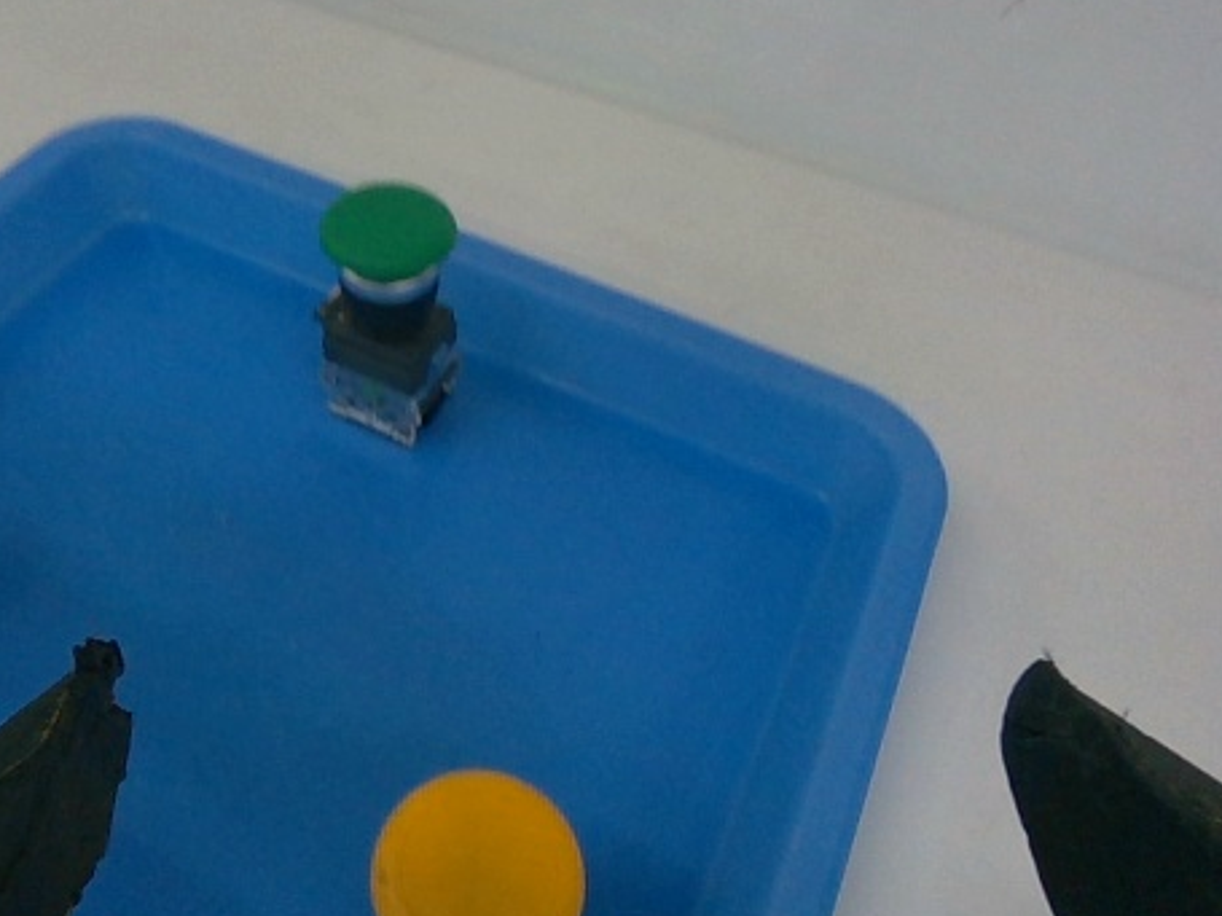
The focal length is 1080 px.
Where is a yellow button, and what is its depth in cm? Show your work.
Pixel: (476, 882)
Edges: (371, 882), (586, 882)
Size in pixels = 586 − 371 = 215 px
True size ≈ 3.8 cm
Depth = focal length × true size / size in pixels = 1080 × 3.8 / 215 = 19.1 cm
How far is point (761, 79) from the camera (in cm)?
46.6
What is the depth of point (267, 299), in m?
0.380
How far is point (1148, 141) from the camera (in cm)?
41.6
